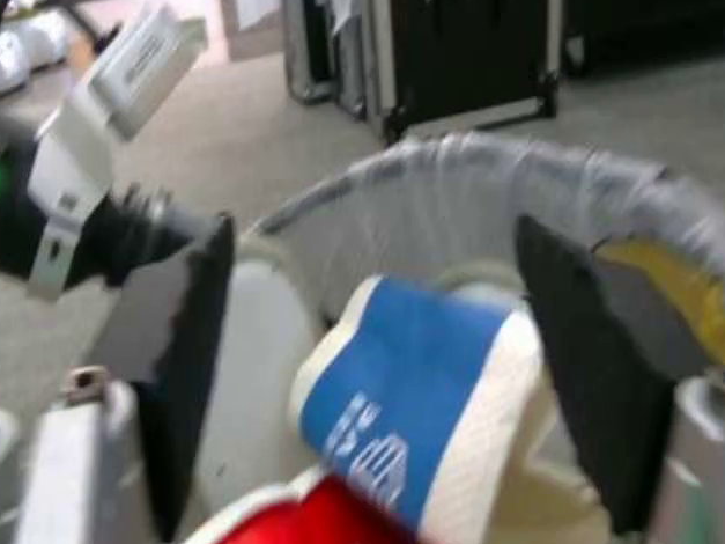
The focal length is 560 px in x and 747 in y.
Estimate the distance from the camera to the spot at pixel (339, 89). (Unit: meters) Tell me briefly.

Somewhere near 1.88 m.

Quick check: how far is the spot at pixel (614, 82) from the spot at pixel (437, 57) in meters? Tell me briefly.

About 0.61 m.

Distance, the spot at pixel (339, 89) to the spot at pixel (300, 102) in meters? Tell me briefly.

~0.19 m

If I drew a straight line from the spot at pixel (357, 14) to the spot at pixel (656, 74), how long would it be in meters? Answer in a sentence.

My estimate is 0.94 m.

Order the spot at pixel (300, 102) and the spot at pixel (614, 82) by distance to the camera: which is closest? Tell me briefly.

The spot at pixel (614, 82), it seems.

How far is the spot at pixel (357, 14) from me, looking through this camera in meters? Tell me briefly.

Somewhere near 1.54 m.

